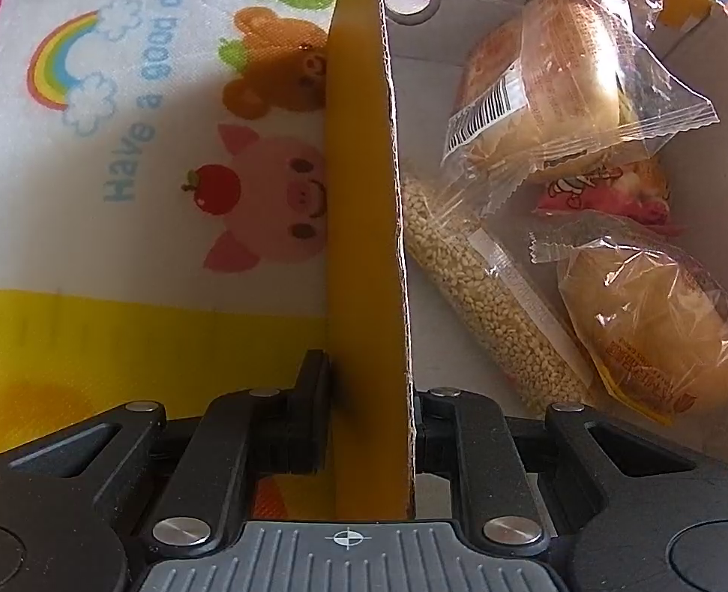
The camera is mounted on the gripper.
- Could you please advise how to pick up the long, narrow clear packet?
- Grip it gently around the middle so the thin wrapper doesn't tear and spill its contents.
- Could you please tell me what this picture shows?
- A black gripper is at the wall of an open cardboard box holding wrapped bread-like items, a packet of pale grains and a pink packet, with a cartoon-printed sheet to the left.
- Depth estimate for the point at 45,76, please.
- Maybe 17.9 cm.
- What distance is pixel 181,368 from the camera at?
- It's roughly 15.9 cm from the lens.
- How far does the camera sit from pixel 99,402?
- Around 14.9 cm.
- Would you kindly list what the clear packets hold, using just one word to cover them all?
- Food
